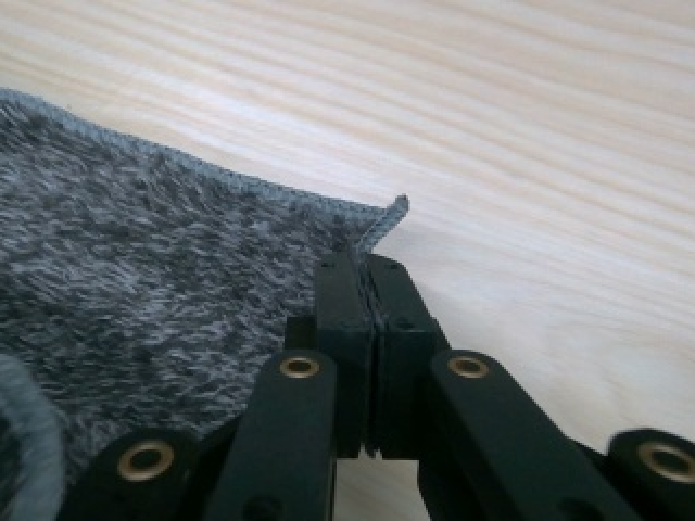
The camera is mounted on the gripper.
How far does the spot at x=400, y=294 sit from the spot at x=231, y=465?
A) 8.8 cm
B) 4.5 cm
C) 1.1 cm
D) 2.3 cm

B

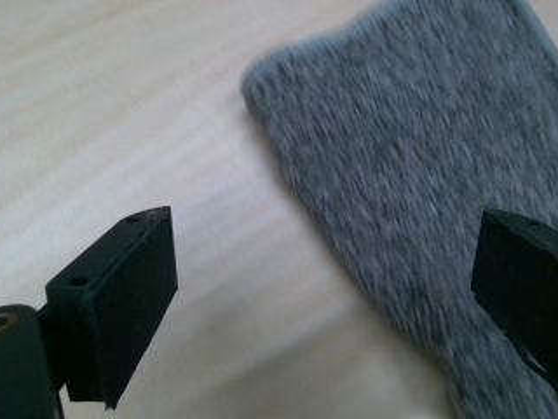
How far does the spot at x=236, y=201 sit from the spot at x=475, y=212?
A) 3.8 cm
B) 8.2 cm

B

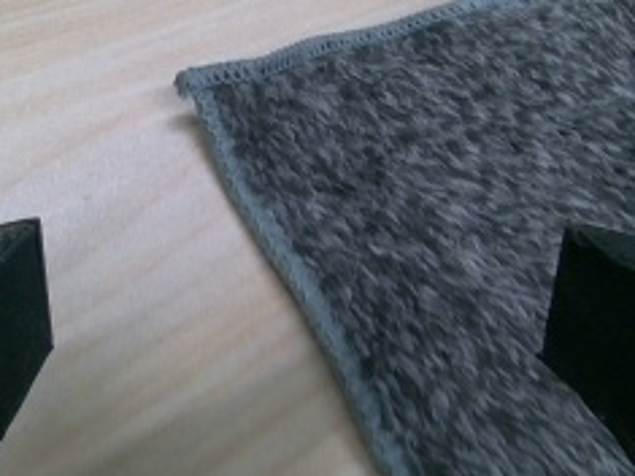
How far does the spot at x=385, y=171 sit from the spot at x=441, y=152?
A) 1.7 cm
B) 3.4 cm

A

